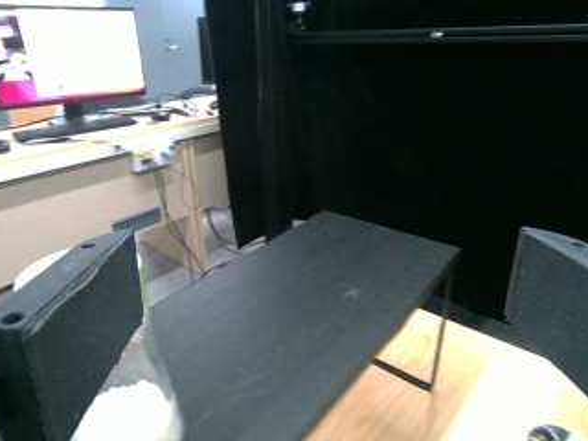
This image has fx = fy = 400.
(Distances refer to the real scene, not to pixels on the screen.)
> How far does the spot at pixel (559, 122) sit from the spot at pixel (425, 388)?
29.9 inches.
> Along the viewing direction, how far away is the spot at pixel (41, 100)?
66.3 inches.
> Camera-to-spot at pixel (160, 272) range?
78.6 inches.
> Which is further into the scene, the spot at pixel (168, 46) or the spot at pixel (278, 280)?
The spot at pixel (168, 46).
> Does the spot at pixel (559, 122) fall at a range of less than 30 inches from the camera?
No.
